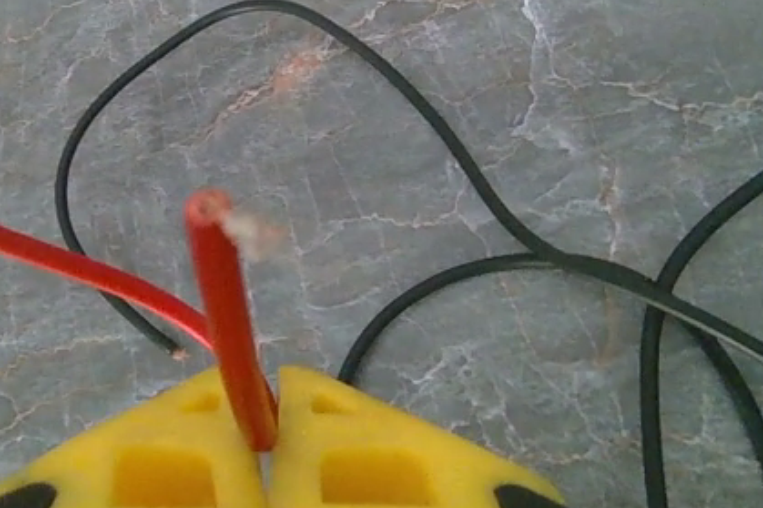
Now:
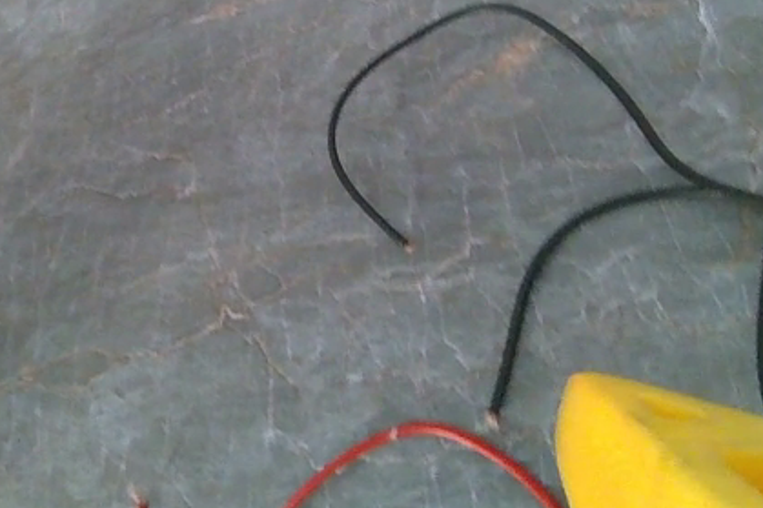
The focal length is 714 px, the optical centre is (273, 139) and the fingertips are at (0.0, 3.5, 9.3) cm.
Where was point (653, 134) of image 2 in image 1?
[481, 179]
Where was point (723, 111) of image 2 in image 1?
[566, 142]
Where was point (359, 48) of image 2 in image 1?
[98, 62]
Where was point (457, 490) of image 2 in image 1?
out of view
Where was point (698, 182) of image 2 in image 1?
[544, 249]
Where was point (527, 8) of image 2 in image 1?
[308, 3]
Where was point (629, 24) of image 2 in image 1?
[437, 21]
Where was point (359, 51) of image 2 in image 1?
[98, 67]
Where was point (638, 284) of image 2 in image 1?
[480, 396]
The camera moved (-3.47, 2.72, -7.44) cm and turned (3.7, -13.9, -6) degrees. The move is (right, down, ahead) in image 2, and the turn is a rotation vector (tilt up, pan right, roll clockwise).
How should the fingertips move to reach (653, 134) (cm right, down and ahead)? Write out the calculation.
Same point in image 1: (481, 179)
Lens distortion: small
Corrected for the turn = (481, 179) rotated by (-3.7, 13.9, 6) degrees = (681, 267)
Parallax in y = 267 - 134 = 133 px
Pixels from centre = 267 - 139 = 128 px
Depth = (focal length · move down - pixels from centre · move ahead) / parallax = (714 · 2.72 - 128 · (-7.44)) / 133 = (1942.08 - (-952.32)) / 133 = 2894.4 / 133 = 21.8 cm
Right of the camera ≈ 11.8 cm
Down from the camera ≈ -0.2 cm
From the fingertips = (right, down, depth) - fingertips = (11.8, -0.2, 21.8) - (0.0, 3.5, 9.3) = (11.8, -3.7, 12.5) cm
Between the fingers? no
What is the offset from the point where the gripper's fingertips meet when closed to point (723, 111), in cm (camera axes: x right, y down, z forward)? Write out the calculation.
Same point in image 1: (566, 142)
Lens distortion: small
Corrected for the turn = (566, 142) rotated by (-3.7, 13.9, 6) degrees = (792, 237)
Parallax in y = 237 - 111 = 126 px
Pixels from centre = 237 - 139 = 98 px
Depth = (focal length · move down - pixels from centre · move ahead) / parallax = (714 · 2.72 - 98 · (-7.44)) / 126 = (1942.08 - (-729.12)) / 126 = 2671.2 / 126 = 21.2 cm
Right of the camera = (x - centre x) · depth / focal length = (723 - 273) · 21.2 / 714 = 13.4 cm
Down from the camera = (y - centre y) · depth / focal length = (111 - 139) · 21.2 / 714 = -0.8 cm
From the fingertips = (right, down, depth) - fingertips = (13.4, -0.8, 21.2) - (0.0, 3.5, 9.3) = (13.4, -4.3, 11.9) cm
Between the fingers? no
